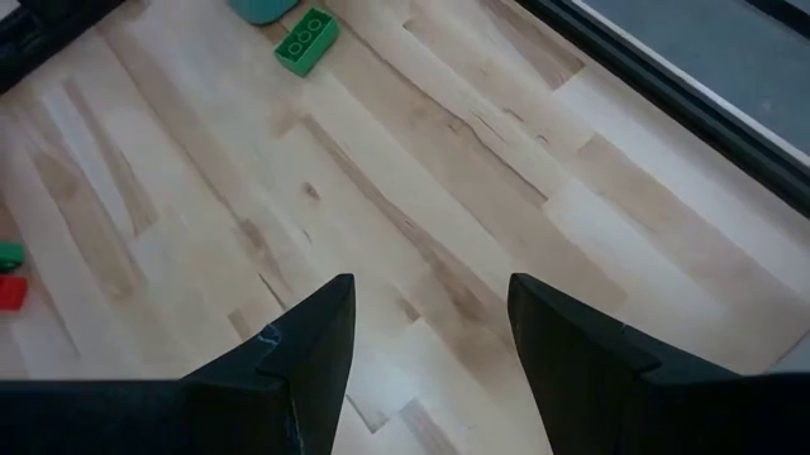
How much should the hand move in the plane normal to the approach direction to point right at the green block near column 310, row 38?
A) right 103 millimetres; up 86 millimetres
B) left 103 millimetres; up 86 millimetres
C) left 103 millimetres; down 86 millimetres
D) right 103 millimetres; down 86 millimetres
B) left 103 millimetres; up 86 millimetres
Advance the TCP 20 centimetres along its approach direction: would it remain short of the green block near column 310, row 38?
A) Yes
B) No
A) Yes
